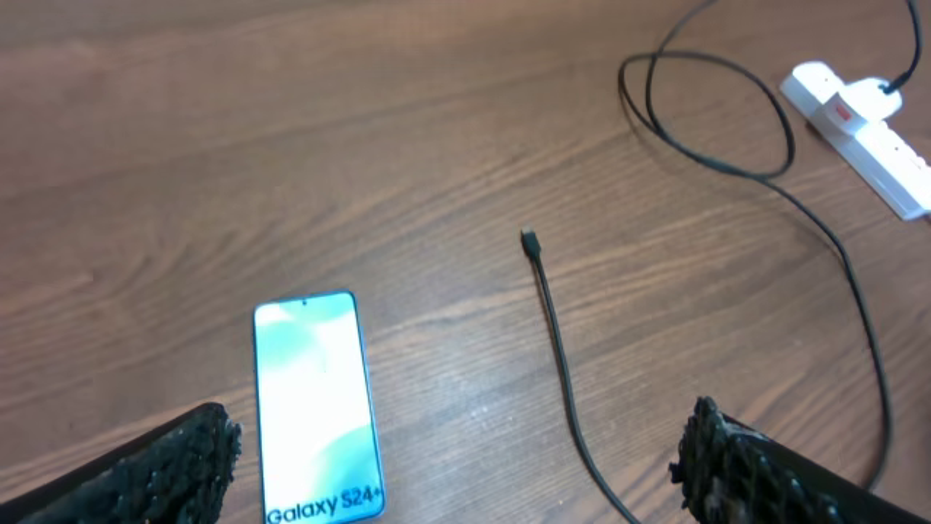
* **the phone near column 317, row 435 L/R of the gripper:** Left.
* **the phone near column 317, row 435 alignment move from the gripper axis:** Left by 0.10 metres, then down by 0.17 metres.
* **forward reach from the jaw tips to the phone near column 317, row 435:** 0.16 metres.
